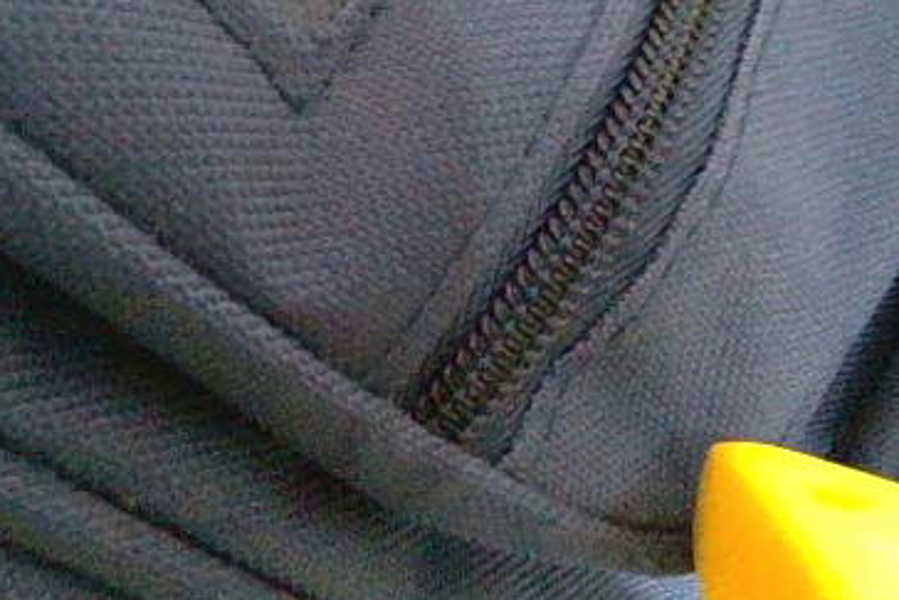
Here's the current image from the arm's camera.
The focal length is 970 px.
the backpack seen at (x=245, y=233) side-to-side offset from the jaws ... 12 millimeters left
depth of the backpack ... 71 millimeters
